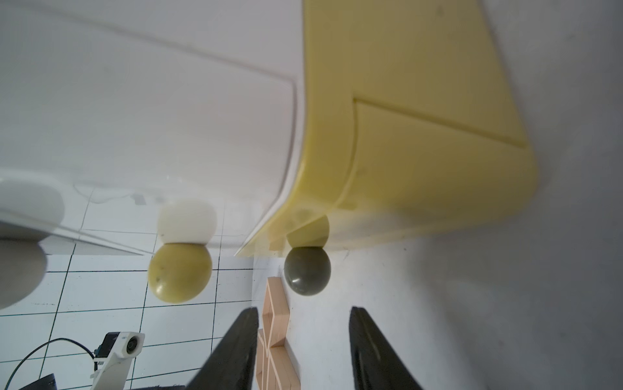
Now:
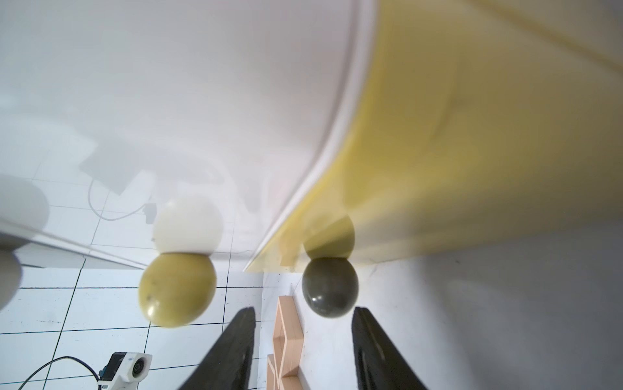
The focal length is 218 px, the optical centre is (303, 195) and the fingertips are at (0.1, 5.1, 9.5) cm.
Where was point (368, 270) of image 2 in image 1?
[342, 254]
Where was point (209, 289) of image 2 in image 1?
[206, 272]
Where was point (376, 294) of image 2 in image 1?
[347, 275]
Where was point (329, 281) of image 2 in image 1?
[306, 266]
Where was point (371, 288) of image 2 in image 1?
[343, 270]
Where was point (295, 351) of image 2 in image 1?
[281, 325]
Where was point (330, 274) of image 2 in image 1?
[307, 261]
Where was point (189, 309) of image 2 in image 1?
[190, 288]
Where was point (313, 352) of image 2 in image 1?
[297, 325]
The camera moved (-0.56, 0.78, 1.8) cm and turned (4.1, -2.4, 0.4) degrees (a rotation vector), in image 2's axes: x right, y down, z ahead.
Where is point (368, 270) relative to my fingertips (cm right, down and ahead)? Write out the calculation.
Same point in image 1: (342, 254)
Lens distortion: small
Without the rotation = (342, 254) rotated by (-4.1, 2.4, -0.4) degrees = (353, 271)
Disparity in x = 353 - 368 = -15 px
Pixels from centre = 353 - 303 = 50 px
Depth = (focal length · move right - pixels from centre · move ahead) / disparity = (218 · (-0.56) - 50 · 1.8) / (-15) = (-122.08 - 90) / (-15) = -212.08 / (-15) = 14.1 cm
Right of the camera ≈ 4.2 cm
Down from the camera ≈ 4.5 cm
From the fingertips = (right, down, depth) - fingertips = (4.2, 4.5, 14.1) - (0.1, 5.1, 9.5) = (4.1, -0.6, 4.6) cm
Is that point where the fingertips would close? no
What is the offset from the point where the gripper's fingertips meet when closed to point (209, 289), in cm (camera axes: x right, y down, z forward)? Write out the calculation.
Same point in image 1: (206, 272)
Lens distortion: small
Without the rotation = (206, 272) rotated by (-4.1, 2.4, -0.4) degrees = (215, 289)
Disparity in x = 215 - 209 = 6 px, too small to triangulate
Depth by eye ≈ 8.9 cm
Right of the camera ≈ -3.8 cm
Down from the camera ≈ 3.6 cm
From the fingertips = (right, down, depth) - fingertips = (-3.8, 3.6, 8.9) - (0.1, 5.1, 9.5) = (-3.9, -1.5, -0.6) cm
Is that point where the fingertips would close? maybe
